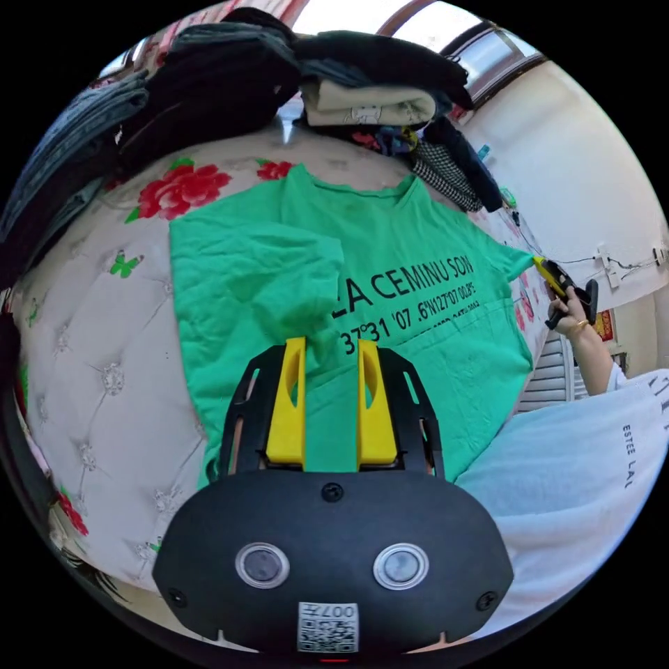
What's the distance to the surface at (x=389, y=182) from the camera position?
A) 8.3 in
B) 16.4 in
B)
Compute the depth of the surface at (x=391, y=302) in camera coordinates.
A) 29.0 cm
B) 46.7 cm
A)
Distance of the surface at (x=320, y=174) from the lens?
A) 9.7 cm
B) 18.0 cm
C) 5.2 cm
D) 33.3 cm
D)
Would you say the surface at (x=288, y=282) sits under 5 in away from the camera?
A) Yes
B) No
B)
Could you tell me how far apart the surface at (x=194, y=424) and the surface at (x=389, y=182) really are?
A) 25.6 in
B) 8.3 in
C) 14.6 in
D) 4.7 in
A)
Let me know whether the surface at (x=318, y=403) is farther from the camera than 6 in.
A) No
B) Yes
B)
